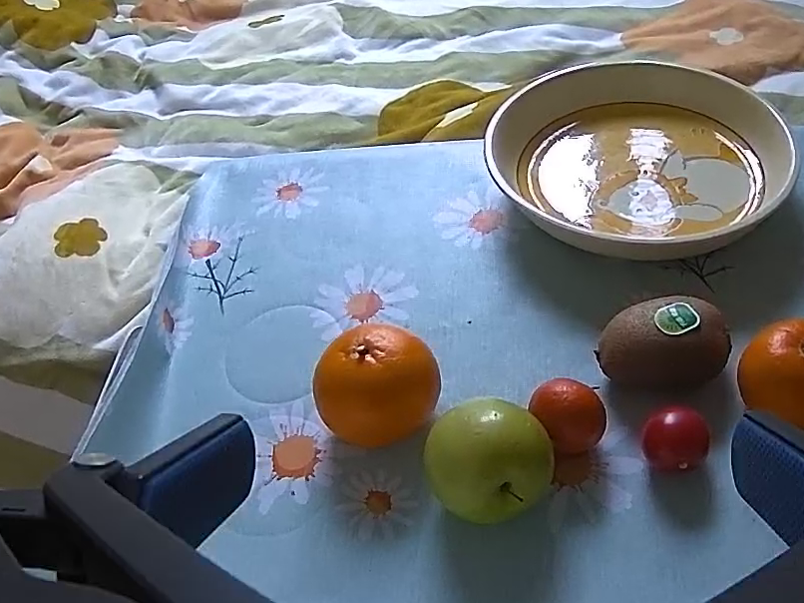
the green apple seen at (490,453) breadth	53 millimeters
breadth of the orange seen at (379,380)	61 millimeters
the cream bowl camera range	522 millimeters
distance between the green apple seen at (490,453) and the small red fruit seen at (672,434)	84 millimeters
